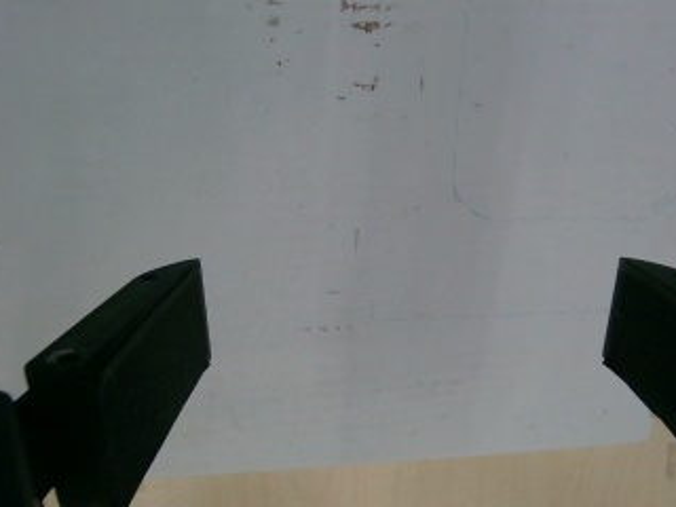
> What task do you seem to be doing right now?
No clear task is visible; my open gripper is just over a mostly bare work surface.
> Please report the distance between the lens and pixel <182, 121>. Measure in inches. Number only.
10.9
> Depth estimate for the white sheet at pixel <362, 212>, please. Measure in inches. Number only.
11.9
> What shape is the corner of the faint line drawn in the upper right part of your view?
Rounded, like a curved corner
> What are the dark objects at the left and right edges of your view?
Your gripper's fingers
